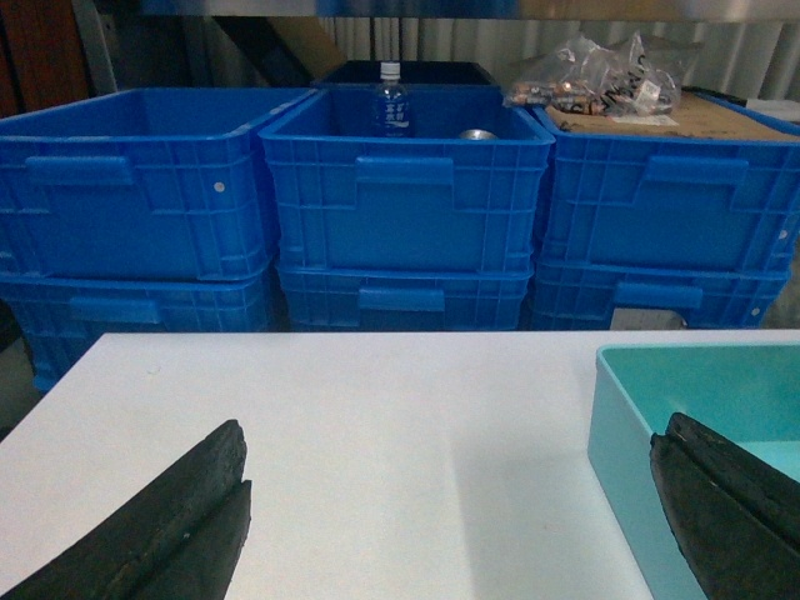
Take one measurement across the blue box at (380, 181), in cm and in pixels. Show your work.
Physical span: about 28.8 cm
Opposite edges: (275, 181), (539, 181)
Span in the image = 539 - 275 = 264 px
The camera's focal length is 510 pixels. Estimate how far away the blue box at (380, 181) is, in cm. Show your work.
Depth = focal length * physical span / span in the image = 510 * 28.8 / 264 = 55.6 cm
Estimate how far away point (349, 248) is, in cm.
59.5
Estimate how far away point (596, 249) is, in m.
0.628
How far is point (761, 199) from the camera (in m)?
0.580
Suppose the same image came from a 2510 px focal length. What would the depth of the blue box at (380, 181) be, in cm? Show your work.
Depth = focal length * physical span / span in the image = 2510 * 28.8 / 264 = 273.8 cm
